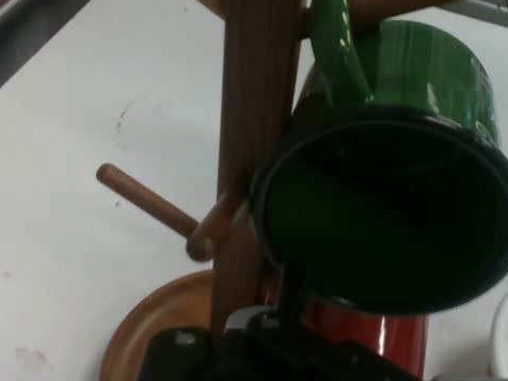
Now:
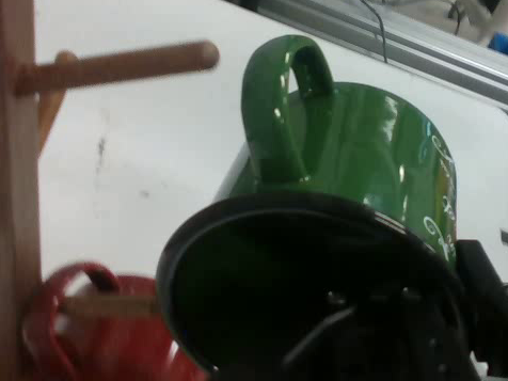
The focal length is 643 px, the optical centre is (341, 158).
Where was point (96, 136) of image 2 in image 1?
hidden
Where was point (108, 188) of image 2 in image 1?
hidden
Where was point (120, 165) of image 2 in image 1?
hidden
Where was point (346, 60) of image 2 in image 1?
[477, 33]
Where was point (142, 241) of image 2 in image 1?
hidden
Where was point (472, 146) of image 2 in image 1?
out of view
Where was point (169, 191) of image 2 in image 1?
hidden
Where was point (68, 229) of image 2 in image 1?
hidden
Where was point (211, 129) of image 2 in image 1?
hidden
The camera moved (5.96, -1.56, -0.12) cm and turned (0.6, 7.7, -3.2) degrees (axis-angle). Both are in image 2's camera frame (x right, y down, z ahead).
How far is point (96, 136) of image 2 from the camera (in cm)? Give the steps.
Same point in image 1: hidden, so can't triangulate
Depth by eye ~ 56.4 cm
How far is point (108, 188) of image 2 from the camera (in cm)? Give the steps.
Same point in image 1: hidden, so can't triangulate
Depth by eye ~ 53.0 cm
